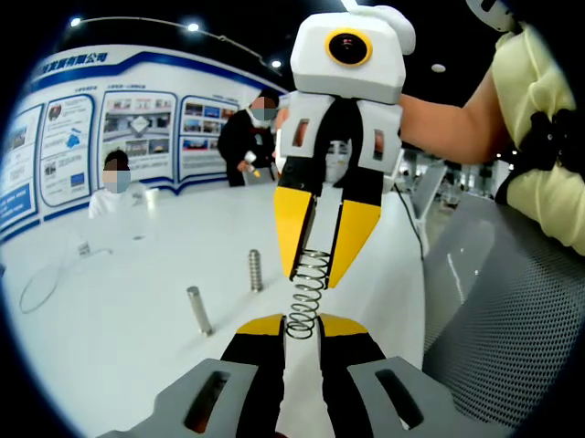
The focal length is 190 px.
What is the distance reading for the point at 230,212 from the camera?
649mm

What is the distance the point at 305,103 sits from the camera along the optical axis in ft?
0.388

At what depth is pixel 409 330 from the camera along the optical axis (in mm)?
170

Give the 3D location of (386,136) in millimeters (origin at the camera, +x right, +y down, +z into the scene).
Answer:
(56, -55, 104)

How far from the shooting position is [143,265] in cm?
26.6

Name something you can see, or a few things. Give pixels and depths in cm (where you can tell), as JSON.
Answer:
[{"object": "bare metal pin", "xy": [199, 310], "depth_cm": 15.1}, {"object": "coiled metal spring", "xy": [307, 289]}]

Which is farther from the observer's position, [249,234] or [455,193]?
[455,193]

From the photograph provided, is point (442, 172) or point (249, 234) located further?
point (442, 172)

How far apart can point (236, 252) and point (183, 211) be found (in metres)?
0.439

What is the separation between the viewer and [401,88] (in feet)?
0.294

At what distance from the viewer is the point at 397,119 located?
0.345 feet

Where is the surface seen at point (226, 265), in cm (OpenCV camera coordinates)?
(-11.9, 6.9, 30.7)

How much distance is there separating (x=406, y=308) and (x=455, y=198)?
5091mm

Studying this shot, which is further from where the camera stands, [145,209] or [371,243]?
[145,209]

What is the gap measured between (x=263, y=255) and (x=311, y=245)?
0.103 m

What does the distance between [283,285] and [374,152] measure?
0.215 metres

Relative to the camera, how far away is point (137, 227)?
0.451 m

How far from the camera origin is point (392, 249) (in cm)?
38.7
